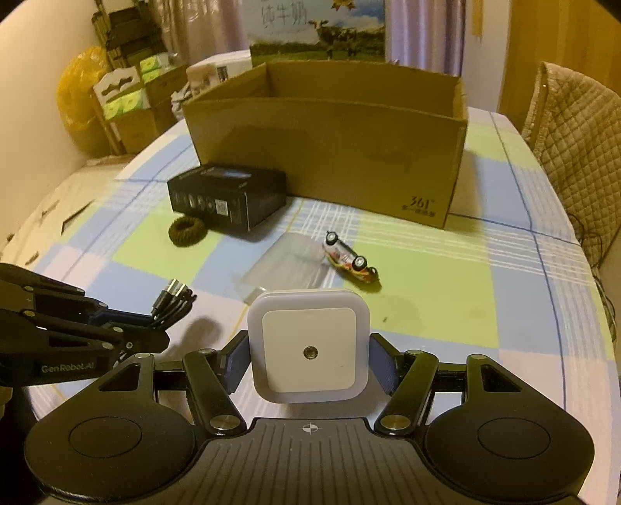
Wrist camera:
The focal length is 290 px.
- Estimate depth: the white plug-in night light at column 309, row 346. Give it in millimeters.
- around 129 mm
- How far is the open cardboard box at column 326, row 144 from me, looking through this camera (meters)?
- around 0.278 m
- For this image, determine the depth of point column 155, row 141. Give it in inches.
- around 21.7 in
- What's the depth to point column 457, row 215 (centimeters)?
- around 31.4 cm
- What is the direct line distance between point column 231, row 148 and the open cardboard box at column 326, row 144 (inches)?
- around 5.2 in
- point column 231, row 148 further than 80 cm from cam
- no
